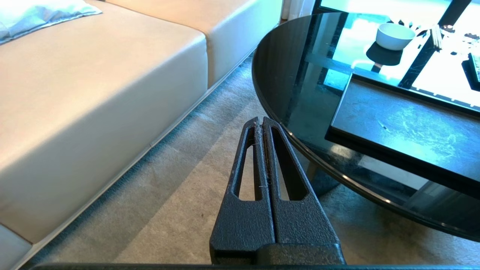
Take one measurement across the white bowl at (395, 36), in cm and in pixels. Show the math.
True size ≈ 10.5 cm
Edges: (377, 33), (410, 40)
Size in pixels = sqrt((410 - 377)^2 + (40 - 33)^2) = 34 px
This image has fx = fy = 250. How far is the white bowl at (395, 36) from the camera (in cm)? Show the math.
Depth = focal length * true size / size in pixels = 250 * 10.5 / 34 = 77.2 cm
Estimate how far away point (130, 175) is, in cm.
96.8
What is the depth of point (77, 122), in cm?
57.2
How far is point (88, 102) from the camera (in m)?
0.594
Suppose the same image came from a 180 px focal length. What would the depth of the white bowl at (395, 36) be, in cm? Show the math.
Depth = focal length * true size / size in pixels = 180 * 10.5 / 34 = 55.6 cm
